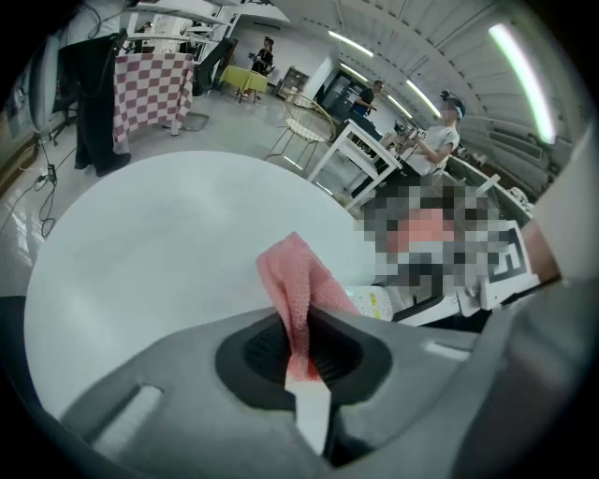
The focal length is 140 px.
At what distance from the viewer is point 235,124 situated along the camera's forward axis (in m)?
1.551

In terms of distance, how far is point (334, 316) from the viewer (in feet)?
0.254

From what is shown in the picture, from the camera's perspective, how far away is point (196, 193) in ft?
0.466

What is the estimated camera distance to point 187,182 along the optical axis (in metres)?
0.141

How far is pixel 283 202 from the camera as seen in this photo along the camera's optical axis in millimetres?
213

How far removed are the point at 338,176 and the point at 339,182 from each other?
180 mm

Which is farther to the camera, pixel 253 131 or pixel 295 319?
pixel 253 131

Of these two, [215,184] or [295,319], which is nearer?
[295,319]

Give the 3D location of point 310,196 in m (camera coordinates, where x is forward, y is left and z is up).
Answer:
(0.255, -0.020, 0.073)

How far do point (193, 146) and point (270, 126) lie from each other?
4.779 ft

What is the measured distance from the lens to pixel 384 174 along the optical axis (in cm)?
106.5

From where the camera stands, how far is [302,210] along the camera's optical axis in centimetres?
22.9

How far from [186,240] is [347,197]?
78.51 inches

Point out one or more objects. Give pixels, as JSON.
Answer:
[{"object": "pink cloth", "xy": [298, 271]}]

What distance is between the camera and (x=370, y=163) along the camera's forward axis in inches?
49.01

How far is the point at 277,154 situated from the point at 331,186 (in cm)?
81.3

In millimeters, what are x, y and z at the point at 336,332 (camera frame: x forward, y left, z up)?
(70, -21, -54)
